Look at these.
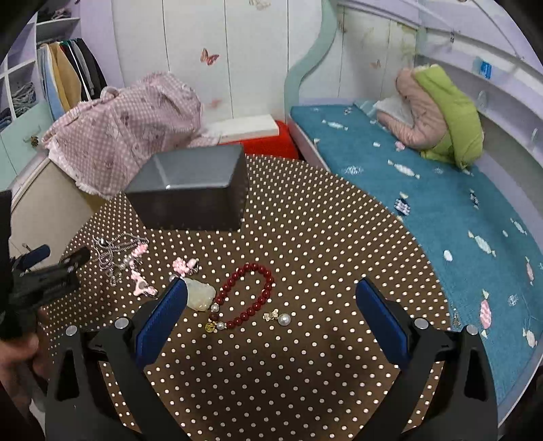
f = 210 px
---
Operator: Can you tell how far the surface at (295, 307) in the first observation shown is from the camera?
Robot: ~7.3 in
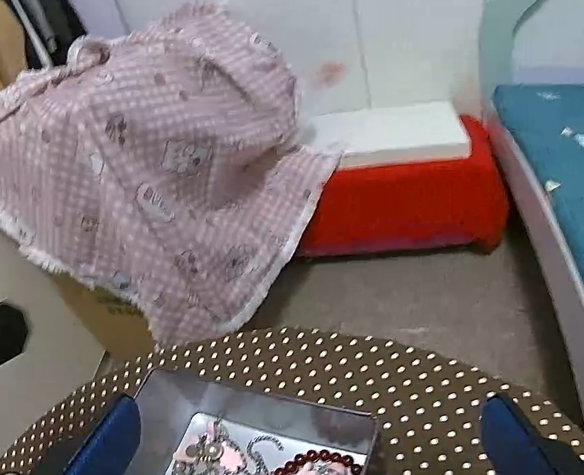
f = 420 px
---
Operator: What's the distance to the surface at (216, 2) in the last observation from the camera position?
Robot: ~46.5 in
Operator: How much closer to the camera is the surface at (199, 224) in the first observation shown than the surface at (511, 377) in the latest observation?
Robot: 27.2 in
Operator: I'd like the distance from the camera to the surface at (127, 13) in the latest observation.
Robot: ~47.6 in
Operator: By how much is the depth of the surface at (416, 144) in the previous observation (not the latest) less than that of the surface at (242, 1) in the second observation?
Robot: 11.2 in
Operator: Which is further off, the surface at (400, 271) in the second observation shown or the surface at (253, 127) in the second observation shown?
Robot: the surface at (400, 271) in the second observation shown
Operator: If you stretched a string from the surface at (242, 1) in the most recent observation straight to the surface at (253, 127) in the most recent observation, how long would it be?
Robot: ~19.4 in
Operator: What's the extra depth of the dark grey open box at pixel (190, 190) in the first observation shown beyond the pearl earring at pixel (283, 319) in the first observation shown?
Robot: ~1.3 in
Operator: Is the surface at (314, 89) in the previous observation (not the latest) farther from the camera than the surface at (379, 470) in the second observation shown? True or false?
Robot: true
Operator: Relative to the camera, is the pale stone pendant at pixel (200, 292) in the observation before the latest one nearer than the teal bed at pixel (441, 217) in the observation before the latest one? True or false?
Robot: true
